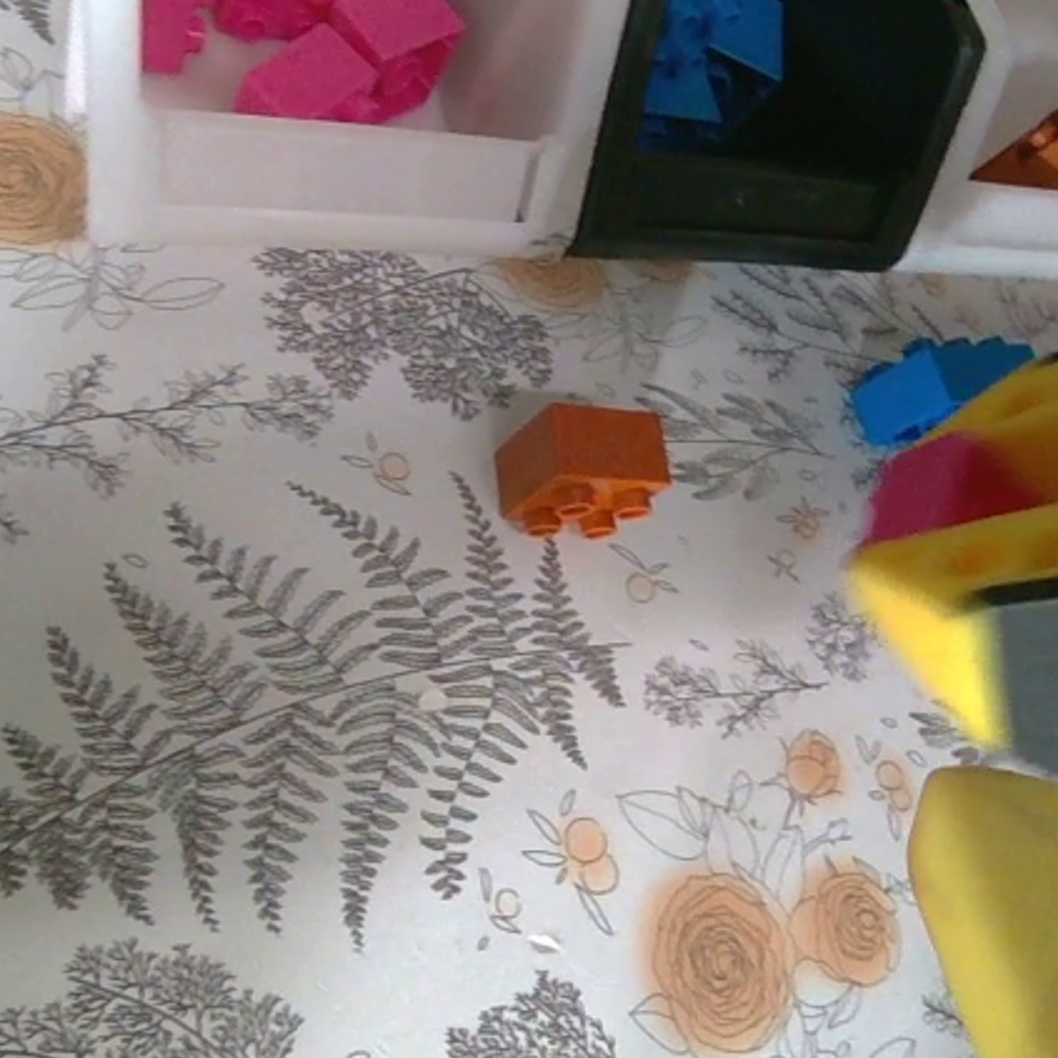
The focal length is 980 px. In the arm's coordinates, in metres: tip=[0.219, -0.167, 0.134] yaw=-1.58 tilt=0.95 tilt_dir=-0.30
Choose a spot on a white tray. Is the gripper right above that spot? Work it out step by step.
White tray: at (323, 171)
Spot straight below the gripper: (200, 881)
Error right in the picture ≈ 0.008 m
Error up in the picture ≈ 0.147 m
Picture right, in the arm's axes = (cos(yaw), sin(yaw)) = (cos(-1.58), sin(-1.58)) = (-0.009, -1.000)
Picture up, in the arm's axes = (-sin(yaw), cos(yaw)) = (1.000, -0.009)
Move = error right * picture right + error up * picture up = 0.008 * (-0.009, -1.000) + 0.147 * (1.000, -0.009) = (0.147, -0.009) m
Goal = tip + move = (0.219, -0.167) + (0.147, -0.009) = (0.366, -0.176) m
Length of the move = sqrt(0.147^2 + (-0.009)^2) = 0.147 m
Lined up (within 0.02 m)? 0.147 >= 0.02, so no
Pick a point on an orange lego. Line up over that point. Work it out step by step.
Orange lego: at (584, 471)
Spot straight below the gripper: (200, 881)
Error right in the picture ≈ 0.075 m
Error up in the picture ≈ 0.088 m
Picture right, in the arm's axes = (cos(yaw), sin(yaw)) = (cos(-1.58), sin(-1.58)) = (-0.009, -1.000)
Picture up, in the arm's axes = (-sin(yaw), cos(yaw)) = (1.000, -0.009)
Move = error right * picture right + error up * picture up = 0.075 * (-0.009, -1.000) + 0.088 * (1.000, -0.009) = (0.087, -0.076) m
Goal = tip + move = (0.219, -0.167) + (0.087, -0.076) = (0.306, -0.243) m
Length of the move = sqrt(0.087^2 + (-0.076)^2) = 0.116 m
Lined up already (within 0.02 m)? 0.116 >= 0.02, so no
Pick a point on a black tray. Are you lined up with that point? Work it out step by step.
Black tray: at (774, 196)
Spot straight below the gripper: (200, 881)
Error right in the picture ≈ 0.138 m
Error up in the picture ≈ 0.177 m
Picture right, in the arm's axes = (cos(yaw), sin(yaw)) = (cos(-1.58), sin(-1.58)) = (-0.009, -1.000)
Picture up, in the arm's axes = (-sin(yaw), cos(yaw)) = (1.000, -0.009)
Move = error right * picture right + error up * picture up = 0.138 * (-0.009, -1.000) + 0.177 * (1.000, -0.009) = (0.176, -0.140) m
Goal = tip + move = (0.219, -0.167) + (0.176, -0.140) = (0.395, -0.307) m
Length of the move = sqrt(0.176^2 + (-0.140)^2) = 0.225 m
Lined up (within 0.02 m)? 0.225 >= 0.02, so no
